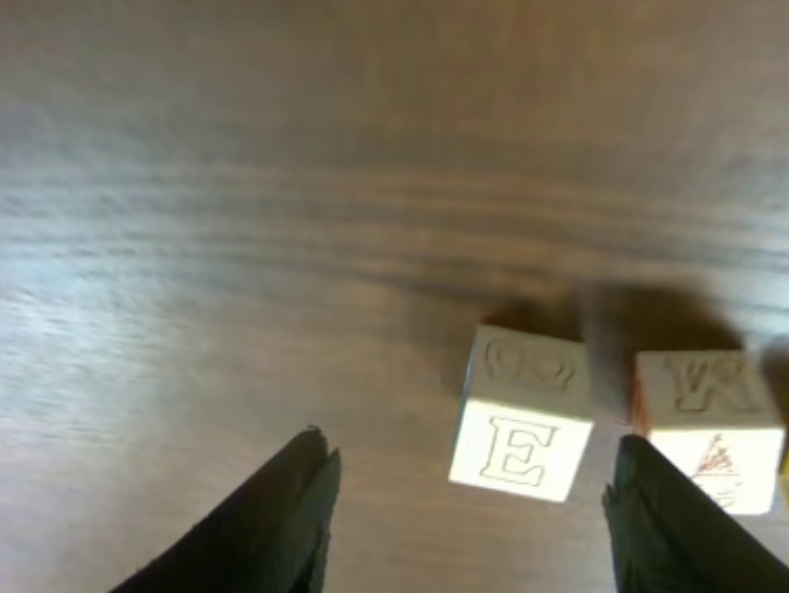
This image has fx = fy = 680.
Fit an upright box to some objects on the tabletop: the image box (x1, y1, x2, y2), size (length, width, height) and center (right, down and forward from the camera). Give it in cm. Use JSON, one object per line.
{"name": "wooden letter block", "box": [449, 326, 593, 501], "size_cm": [3.0, 2.9, 3.1], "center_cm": [3.3, 2.8, 17.8]}

